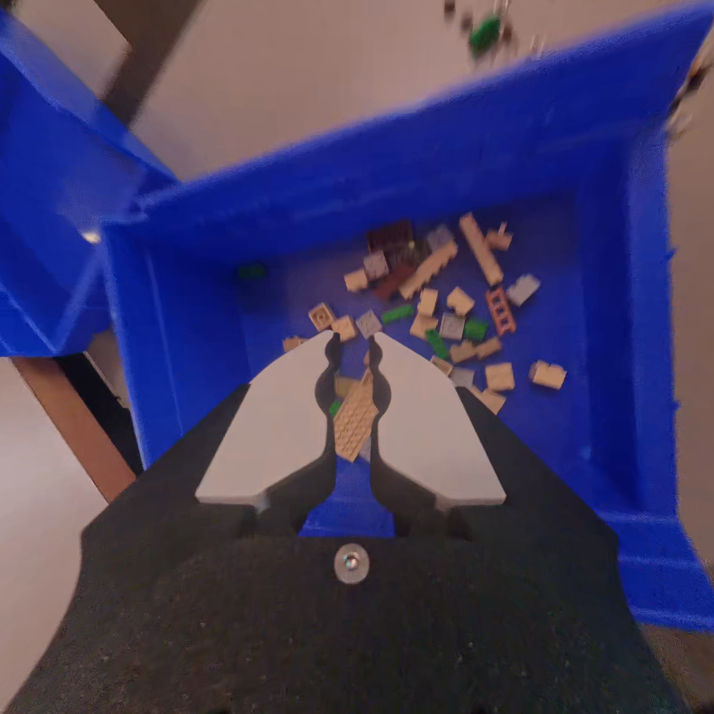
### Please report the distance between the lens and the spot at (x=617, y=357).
~6.4 in

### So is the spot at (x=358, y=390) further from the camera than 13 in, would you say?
Nope

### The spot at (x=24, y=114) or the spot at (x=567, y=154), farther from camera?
The spot at (x=24, y=114)

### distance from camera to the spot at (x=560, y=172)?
~6.7 in

